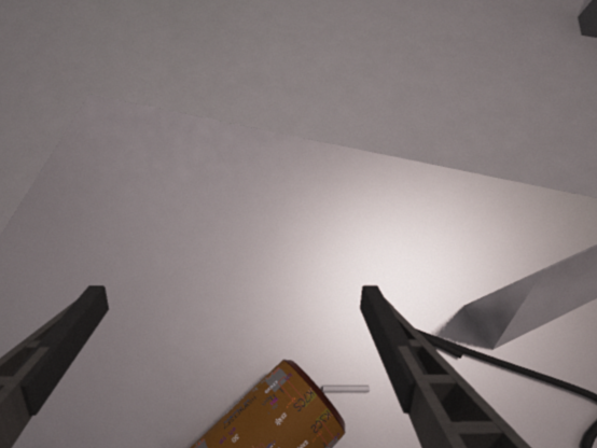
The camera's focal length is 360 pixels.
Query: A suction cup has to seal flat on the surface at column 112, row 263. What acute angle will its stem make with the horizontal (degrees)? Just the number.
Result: 90
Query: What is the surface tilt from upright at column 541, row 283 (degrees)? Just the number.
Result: 22
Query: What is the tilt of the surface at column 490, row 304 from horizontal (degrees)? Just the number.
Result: 90
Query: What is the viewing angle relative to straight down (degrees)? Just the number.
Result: 26
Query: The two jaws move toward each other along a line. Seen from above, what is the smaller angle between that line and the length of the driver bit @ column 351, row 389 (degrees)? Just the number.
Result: 0
